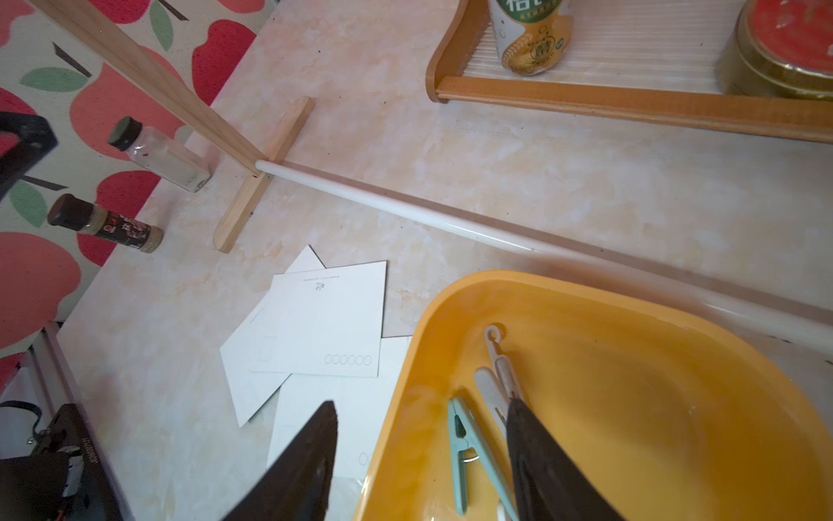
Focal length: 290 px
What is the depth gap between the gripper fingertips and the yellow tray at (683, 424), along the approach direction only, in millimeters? 41
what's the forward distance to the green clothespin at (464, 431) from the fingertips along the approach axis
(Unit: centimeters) 6.1
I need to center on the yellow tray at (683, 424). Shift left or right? right
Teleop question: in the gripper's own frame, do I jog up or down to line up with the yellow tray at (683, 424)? down
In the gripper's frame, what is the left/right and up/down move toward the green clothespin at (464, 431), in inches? 1.2 to the right; 3.8 down
